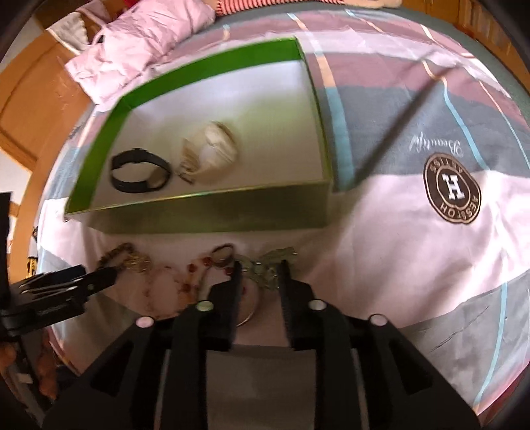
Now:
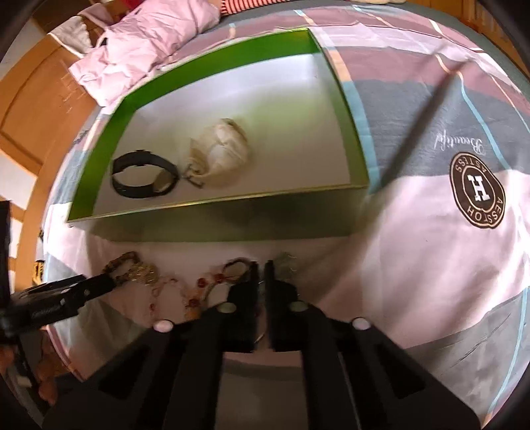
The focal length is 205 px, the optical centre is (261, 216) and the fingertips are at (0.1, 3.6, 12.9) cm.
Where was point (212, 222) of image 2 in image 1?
[201, 214]
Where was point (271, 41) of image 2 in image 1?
[260, 49]
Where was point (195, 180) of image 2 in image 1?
[187, 176]
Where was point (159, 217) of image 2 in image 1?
[153, 210]
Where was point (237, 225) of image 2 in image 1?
[224, 217]
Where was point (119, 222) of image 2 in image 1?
[115, 215]
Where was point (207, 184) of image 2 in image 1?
[198, 180]
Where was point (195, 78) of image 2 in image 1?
[188, 81]
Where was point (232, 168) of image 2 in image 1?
[221, 166]
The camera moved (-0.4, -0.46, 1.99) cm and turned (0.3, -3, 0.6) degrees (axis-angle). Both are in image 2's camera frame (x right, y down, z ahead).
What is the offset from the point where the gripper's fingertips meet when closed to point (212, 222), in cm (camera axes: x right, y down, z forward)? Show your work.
Match in image 1: (201, 214)
Lens distortion: small
With the camera's turn undone = (201, 214) rotated by (-0.3, 3, -0.6) degrees = (212, 216)
Shift in y = 216 - 222 = -6 px, too small to triangulate
Depth ≈ 11.9 cm
Right of the camera = (x - centre x) · depth / focal length = (212 - 261) · 11.9 / 205 = -2.8 cm
Down from the camera = (y - centre y) · depth / focal length = (222 - 216) · 11.9 / 205 = 0.3 cm
From the fingertips = (right, down, depth) - fingertips = (-2.8, 0.3, 11.9) - (0.1, 3.6, 12.9) = (-2.9, -3.3, -1.0) cm
Between the fingers? no
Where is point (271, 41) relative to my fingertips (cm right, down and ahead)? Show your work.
Match in image 1: (260, 49)
Lens distortion: too large to triangulate
Depth ≈ 16.6 cm
Right of the camera ≈ 1.1 cm
Down from the camera ≈ -19.5 cm
From the fingertips = (right, down, depth) - fingertips = (1.1, -19.5, 16.6) - (0.1, 3.6, 12.9) = (1.0, -23.1, 3.7) cm
Between the fingers? no
